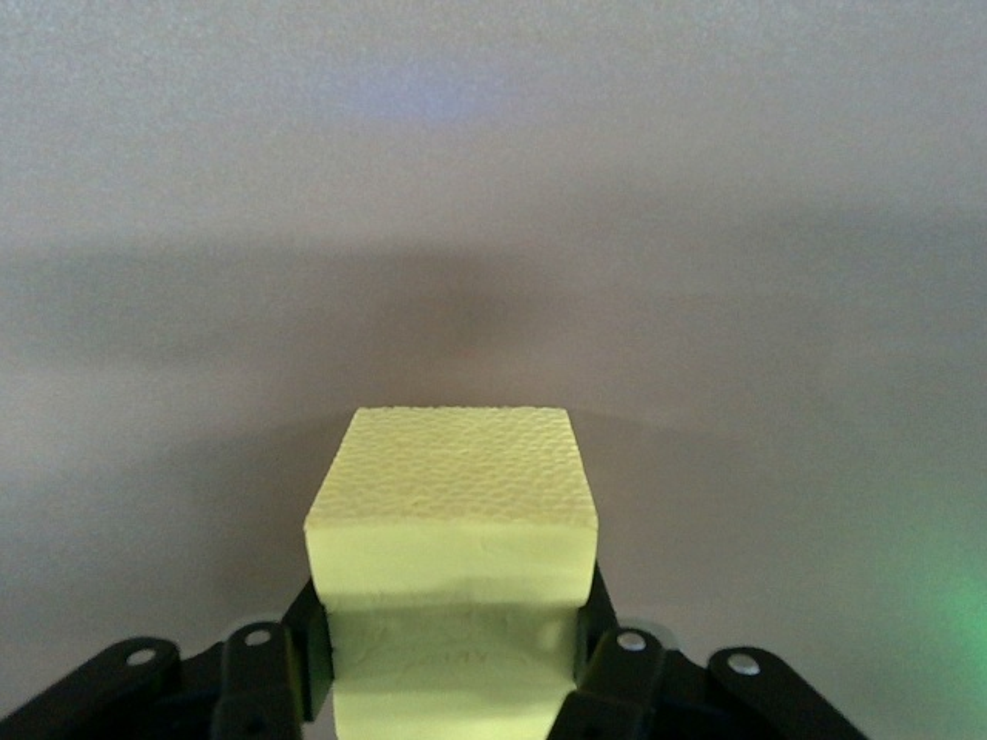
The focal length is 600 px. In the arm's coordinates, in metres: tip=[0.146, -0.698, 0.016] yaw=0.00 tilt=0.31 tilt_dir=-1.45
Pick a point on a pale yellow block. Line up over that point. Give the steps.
Pale yellow block: at (452, 492)
Spot straight below the gripper: (460, 602)
Error right in the picture: about 0.001 m
Error up in the picture: about 0.050 m
Picture right, in the arm's axes = (cos(yaw), sin(yaw)) = (cos(0.00), sin(0.00)) = (1.000, 0.000)
Picture up, in the arm's axes = (-sin(yaw), cos(yaw)) = (0.000, 1.000)
Move = error right * picture right + error up * picture up = 0.001 * (1.000, 0.000) + 0.050 * (0.000, 1.000) = (0.001, 0.050) m
Goal = tip + move = (0.146, -0.698) + (0.001, 0.050) = (0.147, -0.648) m
Length of the move = sqrt(0.001^2 + 0.050^2) = 0.050 m
Lined up before the move (within 0.02 m)? 0.050 >= 0.02, so no
